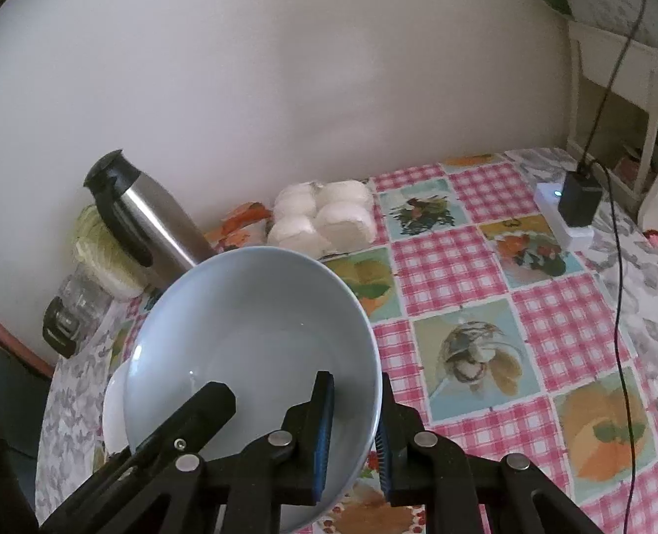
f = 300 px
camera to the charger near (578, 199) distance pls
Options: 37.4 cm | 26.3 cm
26.3 cm
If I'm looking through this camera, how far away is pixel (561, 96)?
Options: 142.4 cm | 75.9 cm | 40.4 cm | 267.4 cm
40.4 cm
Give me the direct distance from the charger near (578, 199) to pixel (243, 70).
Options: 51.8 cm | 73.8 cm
51.8 cm
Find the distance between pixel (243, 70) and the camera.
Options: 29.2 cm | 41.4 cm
41.4 cm
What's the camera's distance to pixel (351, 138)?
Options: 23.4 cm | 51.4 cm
51.4 cm
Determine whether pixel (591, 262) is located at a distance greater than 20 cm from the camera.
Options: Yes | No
Yes
